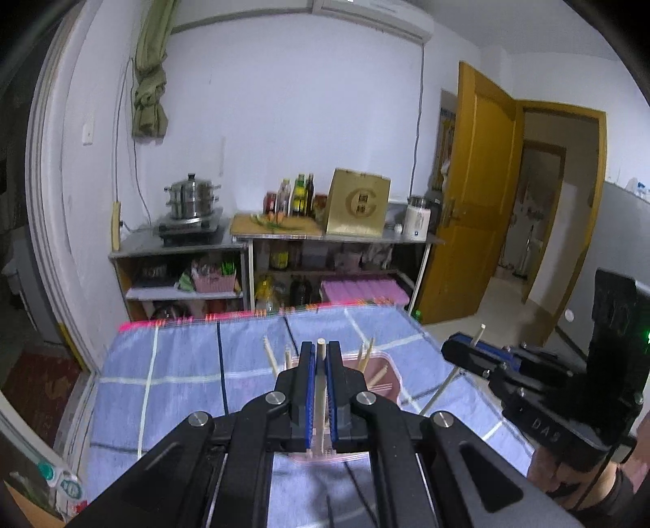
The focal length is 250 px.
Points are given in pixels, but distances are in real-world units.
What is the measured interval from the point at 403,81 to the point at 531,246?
3.372 m

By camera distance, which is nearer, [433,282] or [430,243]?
[430,243]

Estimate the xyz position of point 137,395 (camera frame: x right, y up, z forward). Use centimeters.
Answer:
(-34.7, -20.9, 34.1)

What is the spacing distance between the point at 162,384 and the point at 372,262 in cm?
150.4

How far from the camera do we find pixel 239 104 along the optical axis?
113.5 centimetres

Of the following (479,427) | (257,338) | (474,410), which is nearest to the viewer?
(479,427)

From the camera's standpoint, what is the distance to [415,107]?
1.345m

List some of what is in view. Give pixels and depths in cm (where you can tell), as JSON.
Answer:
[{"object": "pink divided utensil holder", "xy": [388, 376], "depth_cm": 32.4}, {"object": "steamer pot", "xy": [193, 201], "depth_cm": 107.0}, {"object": "gold box", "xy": [360, 207], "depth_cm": 117.3}, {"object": "upright pale wooden chopstick", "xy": [321, 349]}, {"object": "yellow door", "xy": [467, 211], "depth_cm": 142.1}, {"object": "blue checked cloth", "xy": [183, 366], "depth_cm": 43.1}]

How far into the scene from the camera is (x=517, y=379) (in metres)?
0.110

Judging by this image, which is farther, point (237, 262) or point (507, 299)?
point (507, 299)

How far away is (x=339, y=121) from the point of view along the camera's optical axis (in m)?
1.329

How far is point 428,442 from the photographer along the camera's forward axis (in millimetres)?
61

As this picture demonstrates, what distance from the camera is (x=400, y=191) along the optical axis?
1.653 metres

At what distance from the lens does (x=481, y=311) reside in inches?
82.42

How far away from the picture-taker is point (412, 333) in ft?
2.002

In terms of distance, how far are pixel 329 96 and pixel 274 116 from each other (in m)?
0.368

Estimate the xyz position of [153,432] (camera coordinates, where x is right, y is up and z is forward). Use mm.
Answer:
(-280, -246, 289)

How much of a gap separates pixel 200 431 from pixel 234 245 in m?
1.095
